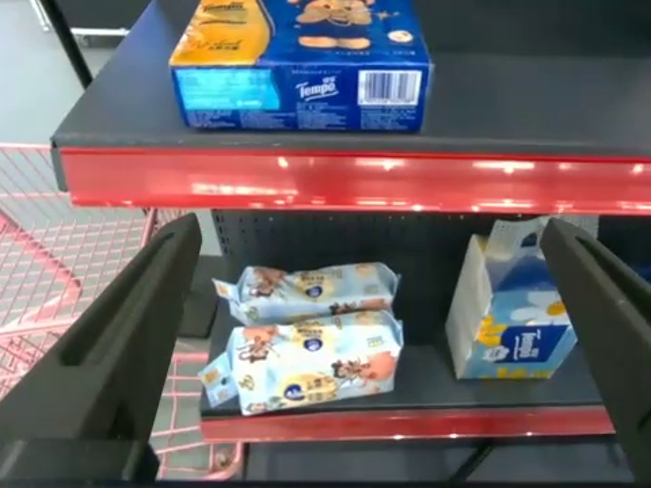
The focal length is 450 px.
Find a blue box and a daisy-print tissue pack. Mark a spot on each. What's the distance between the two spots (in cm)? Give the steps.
Blue box: pixel (316, 65), depth ≈ 26.8 cm
Daisy-print tissue pack: pixel (511, 338), depth ≈ 54.8 cm
Offset in the image plane ≈ 31.0 cm
Depth offset = 54.8 − 26.8 = 28.0 cm
Total distance = √(offset in the image plane² + depth offset²) = √(31.0² + 28.0²) = 41.8 cm
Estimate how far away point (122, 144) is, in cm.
29.8
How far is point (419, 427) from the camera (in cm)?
60.9
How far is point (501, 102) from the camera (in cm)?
33.6
